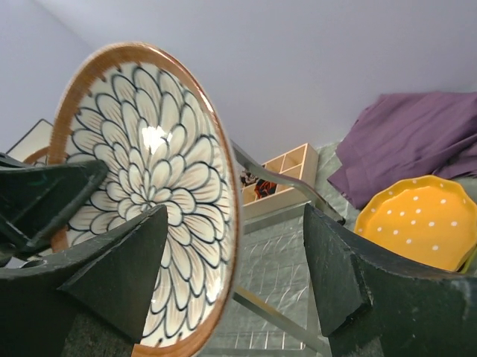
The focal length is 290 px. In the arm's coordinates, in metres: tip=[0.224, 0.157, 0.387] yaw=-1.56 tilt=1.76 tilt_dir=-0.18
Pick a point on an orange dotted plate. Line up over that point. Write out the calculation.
Orange dotted plate: at (422, 219)
Spot straight below the gripper: below the picture
Gap right in the picture ≈ 0.053 m
Gap up in the picture ≈ 0.230 m
Picture right, in the arm's axes = (cos(yaw), sin(yaw)) = (cos(-1.56), sin(-1.56)) = (0.011, -1.000)
Picture up, in the arm's axes = (-sin(yaw), cos(yaw)) = (1.000, 0.011)
Move = gap right × picture right + gap up × picture up = 0.053 × (0.011, -1.000) + 0.230 × (1.000, 0.011) = (0.231, -0.050) m
Goal = tip + move = (0.224, 0.157) + (0.231, -0.050) = (0.455, 0.107) m
Length of the move = √(0.231² + (-0.050)²) = 0.236 m
Lined up to begin with (within 0.02 m)? 0.236 ≥ 0.02, so no
